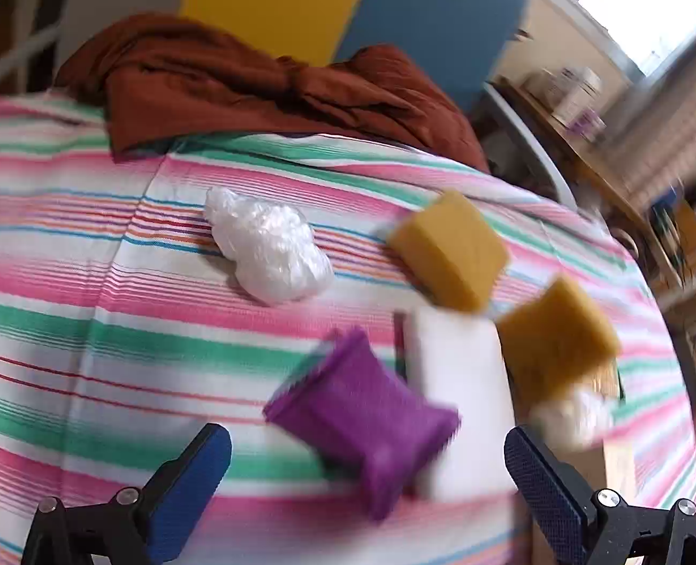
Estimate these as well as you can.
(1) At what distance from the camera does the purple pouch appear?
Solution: Roughly 108 mm.
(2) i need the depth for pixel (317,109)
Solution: The depth is 216 mm.
